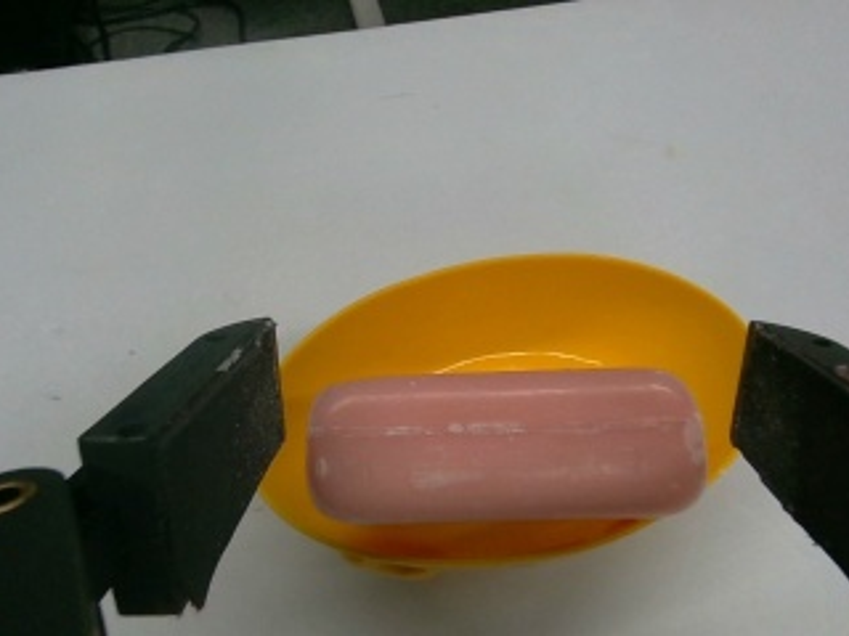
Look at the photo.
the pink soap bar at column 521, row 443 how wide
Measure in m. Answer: Width-wise, the pink soap bar at column 521, row 443 comes in at 0.028 metres.
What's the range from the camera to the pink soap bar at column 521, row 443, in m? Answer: The camera sees the pink soap bar at column 521, row 443 at a depth of 0.107 metres.
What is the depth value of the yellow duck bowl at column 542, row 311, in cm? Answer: Relative to the camera, the yellow duck bowl at column 542, row 311 sits at a depth of 16.7 centimetres.
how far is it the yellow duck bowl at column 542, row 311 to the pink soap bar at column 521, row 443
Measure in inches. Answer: The straight-line distance between the yellow duck bowl at column 542, row 311 and the pink soap bar at column 521, row 443 is 2.6 inches.
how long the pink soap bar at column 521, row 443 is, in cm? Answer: The actual length of the pink soap bar at column 521, row 443 is close to 7.1 centimetres.
